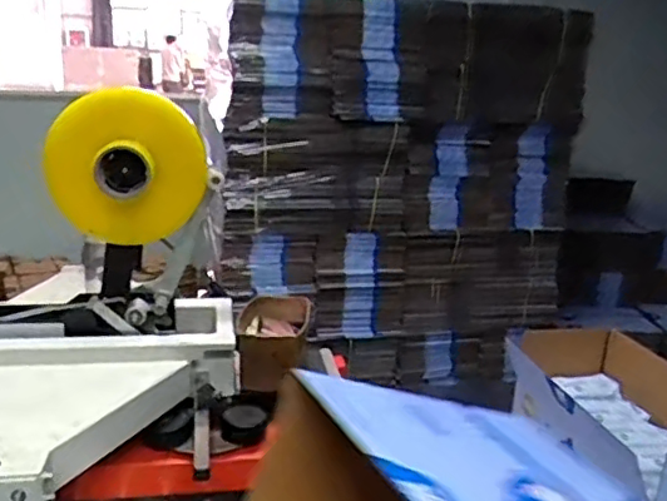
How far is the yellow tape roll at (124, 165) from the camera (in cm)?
125.4
